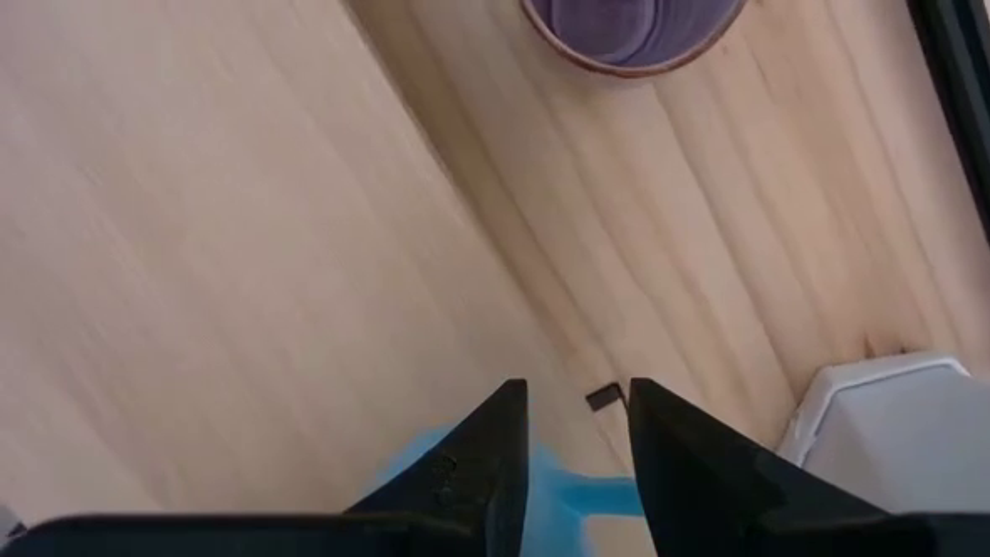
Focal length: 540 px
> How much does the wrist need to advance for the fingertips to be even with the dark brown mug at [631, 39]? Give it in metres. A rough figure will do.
0.21 metres along the approach axis.
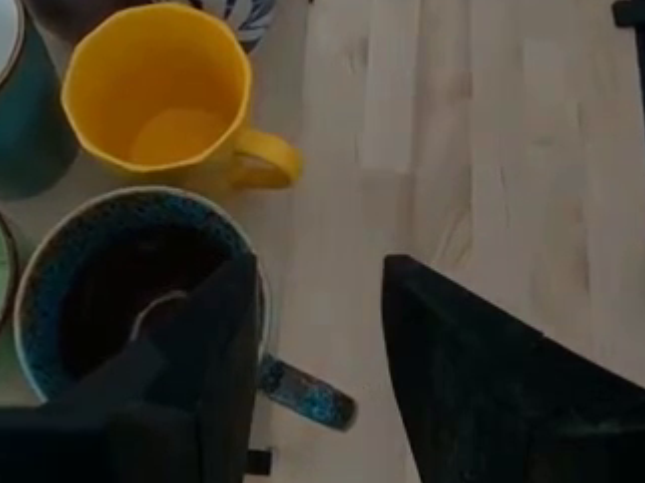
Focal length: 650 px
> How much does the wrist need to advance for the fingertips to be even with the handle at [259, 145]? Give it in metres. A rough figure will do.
0.20 metres along the approach axis.
